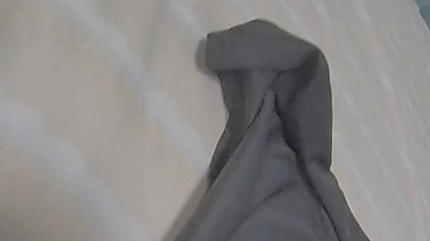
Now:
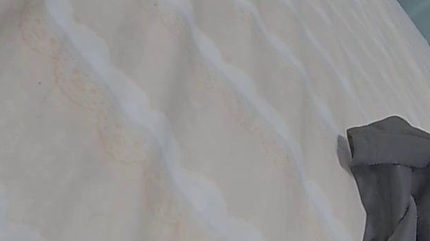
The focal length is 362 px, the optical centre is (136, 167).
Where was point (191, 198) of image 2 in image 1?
[8, 126]
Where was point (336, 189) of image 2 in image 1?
[189, 95]
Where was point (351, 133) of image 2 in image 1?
[210, 38]
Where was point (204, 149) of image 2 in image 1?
[24, 78]
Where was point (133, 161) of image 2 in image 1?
out of view
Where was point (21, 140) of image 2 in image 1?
out of view
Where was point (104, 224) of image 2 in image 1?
out of view
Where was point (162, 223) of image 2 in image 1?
out of view
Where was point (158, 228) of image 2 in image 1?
out of view
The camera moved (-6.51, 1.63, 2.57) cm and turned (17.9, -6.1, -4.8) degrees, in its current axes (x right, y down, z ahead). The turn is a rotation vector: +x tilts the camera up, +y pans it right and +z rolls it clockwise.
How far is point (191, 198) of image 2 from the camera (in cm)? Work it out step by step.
Same point in image 1: (8, 126)
Lens distortion: small
Without the rotation = (8, 126) rotated by (-17.9, 6.1, 4.8) degrees = (48, 231)
Shift in x = 48 - 191 = -143 px
Pixels from centre = 48 - 136 = -88 px
Depth = (focal length × move right - pixels from centre × move ahead) / shift = (362 × (-6.51) - (-88) × 2.57) / (-143) = (-2356.62 - (-226.16)) / (-143) = -2130.46 / (-143) = 14.9 cm
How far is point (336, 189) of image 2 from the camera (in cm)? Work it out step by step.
Same point in image 1: (189, 95)
Lens distortion: too large to triangulate
Estimated depth ≈ 20.7 cm
